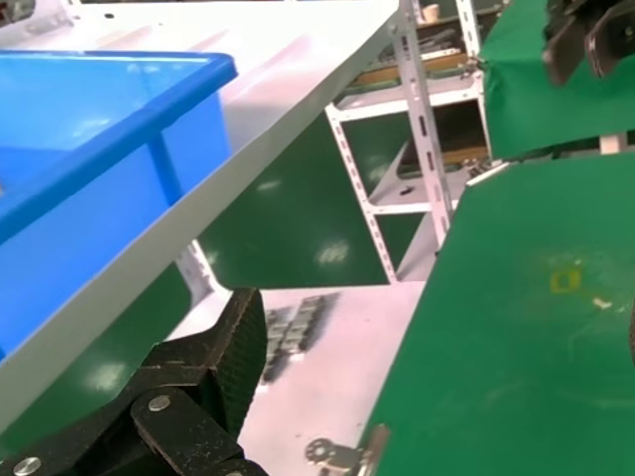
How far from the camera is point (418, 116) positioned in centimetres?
70.6

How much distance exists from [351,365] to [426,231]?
5.544 feet

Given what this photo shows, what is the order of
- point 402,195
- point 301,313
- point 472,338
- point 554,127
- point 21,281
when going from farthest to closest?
point 402,195 > point 554,127 > point 301,313 > point 472,338 > point 21,281

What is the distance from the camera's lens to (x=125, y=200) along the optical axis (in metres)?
0.30

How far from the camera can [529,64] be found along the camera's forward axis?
1.26 m

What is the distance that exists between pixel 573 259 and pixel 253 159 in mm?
392

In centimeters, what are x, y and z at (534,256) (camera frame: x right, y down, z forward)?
(24.7, 2.1, 62.8)

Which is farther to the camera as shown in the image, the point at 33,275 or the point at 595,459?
the point at 595,459

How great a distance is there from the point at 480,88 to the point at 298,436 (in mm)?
1072

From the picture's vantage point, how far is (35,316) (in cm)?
26.3

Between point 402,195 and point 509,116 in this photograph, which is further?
point 402,195

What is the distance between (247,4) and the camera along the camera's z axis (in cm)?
75.4

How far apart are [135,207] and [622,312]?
1.436 feet

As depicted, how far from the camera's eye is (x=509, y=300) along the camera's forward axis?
0.58m

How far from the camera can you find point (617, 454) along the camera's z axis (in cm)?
38.9

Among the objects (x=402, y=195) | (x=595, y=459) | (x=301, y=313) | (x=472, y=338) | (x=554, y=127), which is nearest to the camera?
(x=595, y=459)

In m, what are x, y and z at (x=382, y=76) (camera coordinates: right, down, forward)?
(0.193, -0.470, 1.690)

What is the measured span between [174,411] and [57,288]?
18.6 cm

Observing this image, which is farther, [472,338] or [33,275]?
[472,338]

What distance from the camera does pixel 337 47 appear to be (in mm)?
567

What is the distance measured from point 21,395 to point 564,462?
350 millimetres

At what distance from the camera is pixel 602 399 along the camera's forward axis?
43.4 cm

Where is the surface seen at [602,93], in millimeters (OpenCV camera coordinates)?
(636, -326, 1225)
